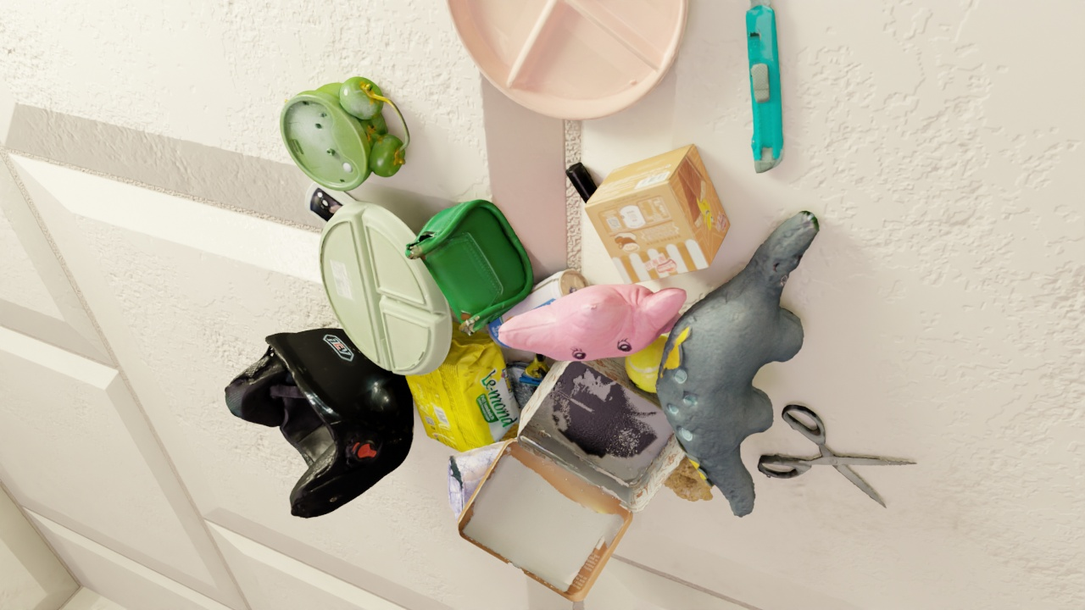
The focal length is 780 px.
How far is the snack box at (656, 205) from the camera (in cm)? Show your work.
Edge pixels: (604, 245), (717, 194)
Real size ≈ 11.8 cm
Size in the image = √((717 - 604)² + (245 - 194)²) = 124 px
Distance = focal length · real size / size in the image = 780 · 11.8 / 124 = 74.2 cm
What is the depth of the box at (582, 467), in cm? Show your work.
Edge pixels: (616, 361), (485, 552)
Real size ≈ 27.2 cm
Size in the image = √((616 - 485)² + (552 - 361)²) = 232 px
Distance = focal length · real size / size in the image = 780 · 27.2 / 232 = 91.4 cm
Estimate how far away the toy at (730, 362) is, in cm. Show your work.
Edge pixels: (812, 213), (727, 501)
Real size ≈ 30.6 cm
Size in the image = √((812 - 727)² + (501 - 213)²) = 300 px
Distance = focal length · real size / size in the image = 780 · 30.6 / 300 = 79.6 cm
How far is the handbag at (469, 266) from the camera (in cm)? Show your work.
Edge pixels: (438, 212), (510, 309)
Real size ≈ 13.4 cm
Size in the image = √((510 - 438)² + (309 - 212)²) = 121 px
Distance = focal length · real size / size in the image = 780 · 13.4 / 121 = 86.4 cm
